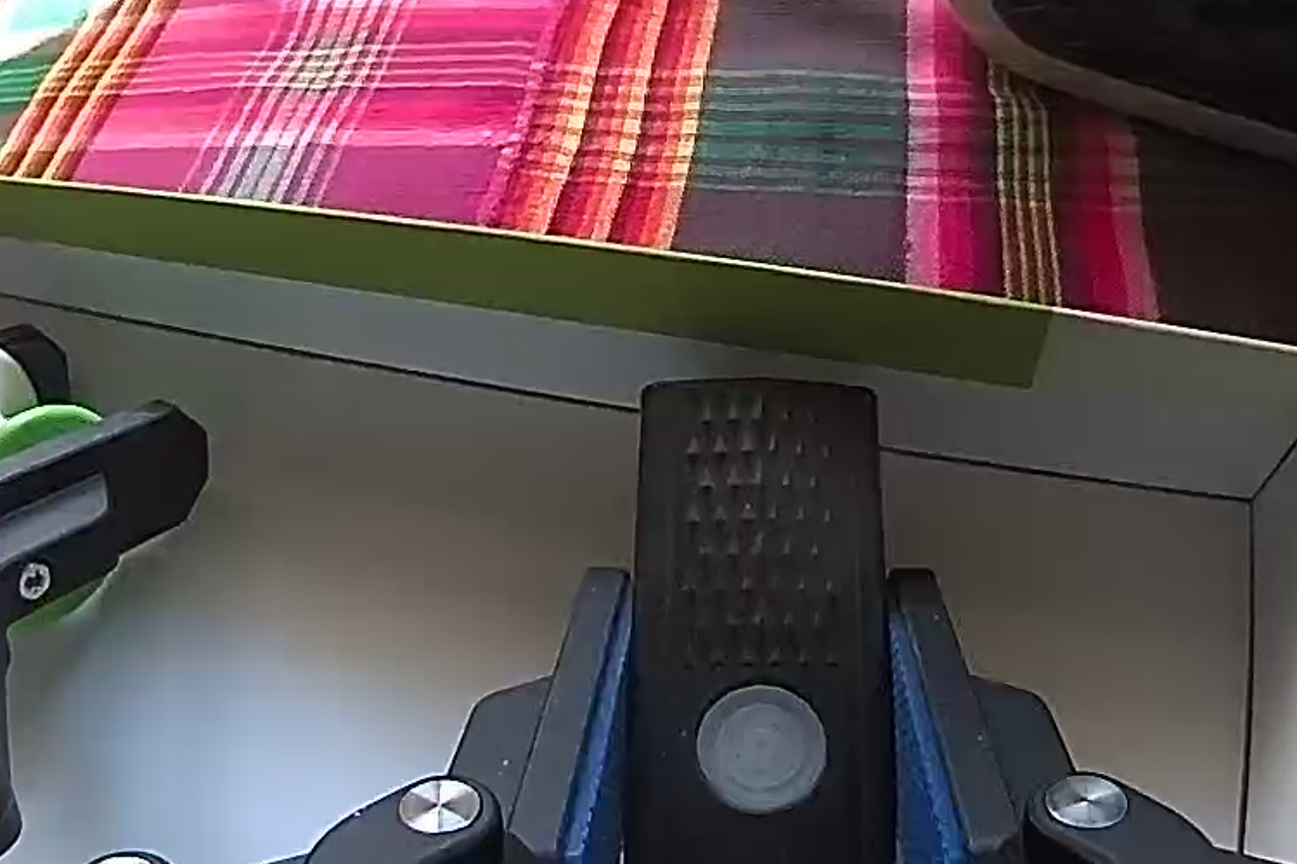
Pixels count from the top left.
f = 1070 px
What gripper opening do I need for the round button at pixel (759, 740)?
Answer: 1.3 cm
